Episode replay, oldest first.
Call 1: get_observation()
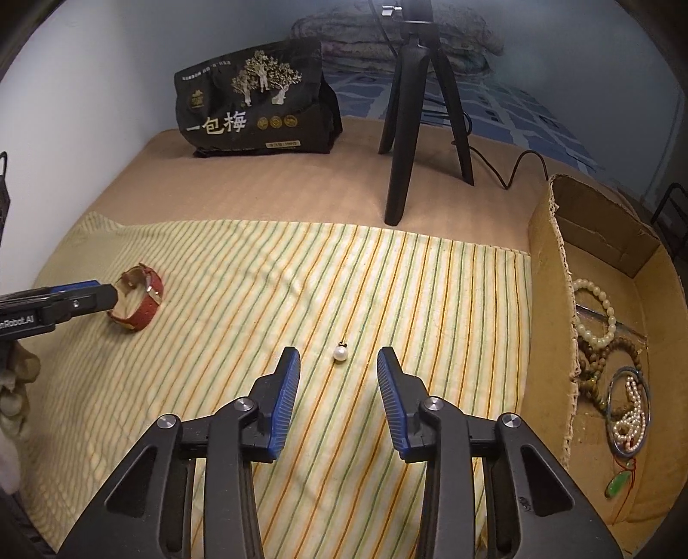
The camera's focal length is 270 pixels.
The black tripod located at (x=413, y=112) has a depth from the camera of 17 cm.
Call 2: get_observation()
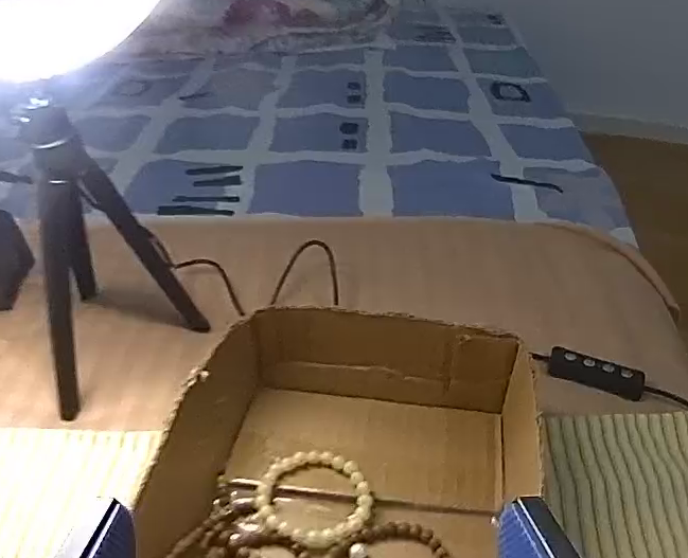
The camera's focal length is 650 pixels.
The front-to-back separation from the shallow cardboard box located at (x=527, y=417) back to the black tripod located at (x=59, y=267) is 6 cm.
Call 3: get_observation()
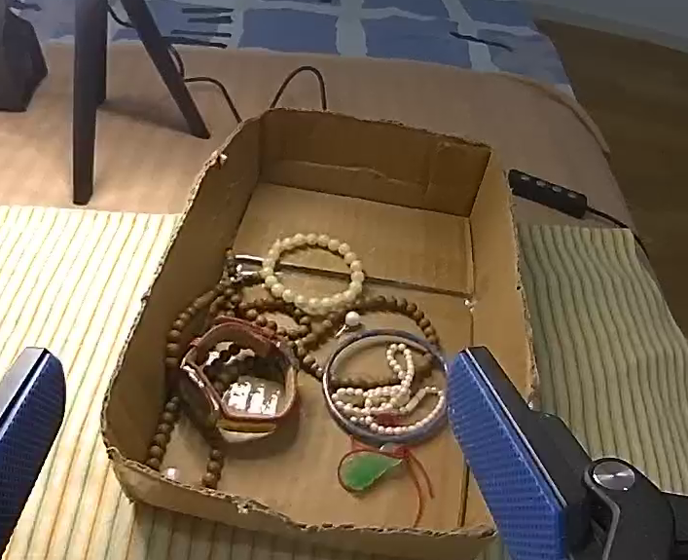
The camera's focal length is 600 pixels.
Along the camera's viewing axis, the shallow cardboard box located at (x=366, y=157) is 40 cm out.
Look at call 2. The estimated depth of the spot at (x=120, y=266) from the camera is 54 cm.
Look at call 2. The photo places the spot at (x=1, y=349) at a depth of 45 cm.
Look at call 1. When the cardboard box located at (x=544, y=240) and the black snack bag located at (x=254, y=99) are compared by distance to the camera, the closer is the cardboard box.
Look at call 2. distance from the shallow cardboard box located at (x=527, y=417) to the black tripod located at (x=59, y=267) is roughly 29 cm
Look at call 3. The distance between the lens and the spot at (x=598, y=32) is 159 cm.
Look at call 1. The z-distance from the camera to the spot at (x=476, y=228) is 20 cm.
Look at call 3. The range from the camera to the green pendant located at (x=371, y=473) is 28 cm.
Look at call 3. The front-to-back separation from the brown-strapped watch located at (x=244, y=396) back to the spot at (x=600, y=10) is 126 cm.
